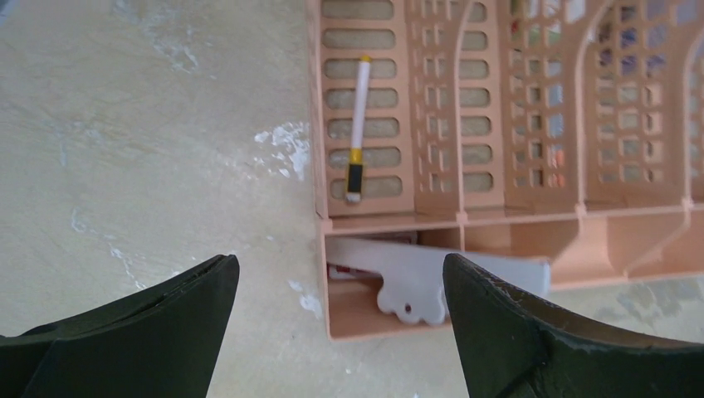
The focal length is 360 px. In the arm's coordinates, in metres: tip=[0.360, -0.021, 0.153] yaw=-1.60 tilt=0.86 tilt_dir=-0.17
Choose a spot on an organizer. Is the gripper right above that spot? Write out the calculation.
Organizer: at (534, 128)
Where the gripper would land: (321, 239)
Gap right in the image ≈ 0.163 m
Gap up in the image ≈ 0.085 m
Image right, in the arm's axes = (cos(yaw), sin(yaw)) = (cos(-1.60), sin(-1.60)) = (-0.029, -1.000)
Image up, in the arm's axes = (-sin(yaw), cos(yaw)) = (1.000, -0.029)
Move = gap right × image right + gap up × image up = 0.163 × (-0.029, -1.000) + 0.085 × (1.000, -0.029) = (0.080, -0.165) m
Goal = tip + move = (0.360, -0.021) + (0.080, -0.165) = (0.440, -0.186) m
Length of the move = √(0.080² + (-0.165)²) = 0.183 m
Lined up (within 0.02 m)? 0.183 ≥ 0.02, so no
